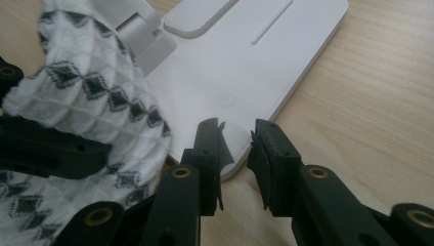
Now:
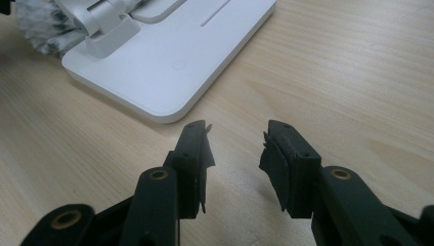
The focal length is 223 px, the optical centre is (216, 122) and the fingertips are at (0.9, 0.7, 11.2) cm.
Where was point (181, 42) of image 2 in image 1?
[228, 66]
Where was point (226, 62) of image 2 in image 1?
[287, 97]
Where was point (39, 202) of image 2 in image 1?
out of view
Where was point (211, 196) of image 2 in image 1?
out of view
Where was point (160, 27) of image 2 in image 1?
[200, 43]
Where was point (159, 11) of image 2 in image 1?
[200, 23]
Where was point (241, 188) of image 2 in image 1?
out of view
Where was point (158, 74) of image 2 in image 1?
[200, 112]
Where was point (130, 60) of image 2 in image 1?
[166, 90]
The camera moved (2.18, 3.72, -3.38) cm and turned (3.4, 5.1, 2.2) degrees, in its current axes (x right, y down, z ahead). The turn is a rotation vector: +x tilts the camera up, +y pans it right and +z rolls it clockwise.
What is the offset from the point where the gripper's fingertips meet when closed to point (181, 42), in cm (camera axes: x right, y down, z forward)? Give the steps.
In image 1: (228, 66)
Lens distortion: small
Corrected for the turn = (228, 66) rotated by (-3.4, -5.1, -2.2) degrees = (206, 80)
Shift in y = 80 - 42 = 38 px
Pixels from centre = 80 - 122 = -42 px
Depth = (focal length * move down - pixels from centre * move ahead) / shift = (223 * 3.72 - (-42) * (-3.38)) / 38 = (829.56 - 141.96) / 38 = 687.6 / 38 = 18.1 cm
Right of the camera = (x - centre x) * depth / focal length = (181 - 216) * 18.1 / 223 = -2.8 cm
Down from the camera = (y - centre y) * depth / focal length = (42 - 122) * 18.1 / 223 = -6.5 cm
From the fingertips = (right, down, depth) - fingertips = (-2.8, -6.5, 18.1) - (0.9, 0.7, 11.2) = (-3.7, -7.2, 6.9) cm
If I closed now, would that point be between the fingertips? no
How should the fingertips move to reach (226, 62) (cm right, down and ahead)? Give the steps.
In image 1: (287, 97)
Lens distortion: small
Corrected for the turn = (287, 97) rotated by (-3.4, -5.1, -2.2) degrees = (265, 109)
Shift in y = 109 - 62 = 47 px
Pixels from centre = 109 - 122 = -13 px
Depth = (focal length * move down - pixels from centre * move ahead) / shift = (223 * 3.72 - (-13) * (-3.38)) / 47 = (829.56 - 43.94) / 47 = 785.62 / 47 = 16.7 cm
Right of the camera = (x - centre x) * depth / focal length = (226 - 216) * 16.7 / 223 = 0.7 cm
Down from the camera = (y - centre y) * depth / focal length = (62 - 122) * 16.7 / 223 = -4.5 cm
From the fingertips = (right, down, depth) - fingertips = (0.7, -4.5, 16.7) - (0.9, 0.7, 11.2) = (-0.2, -5.2, 5.5) cm
If I closed now, would that point be between the fingertips? no
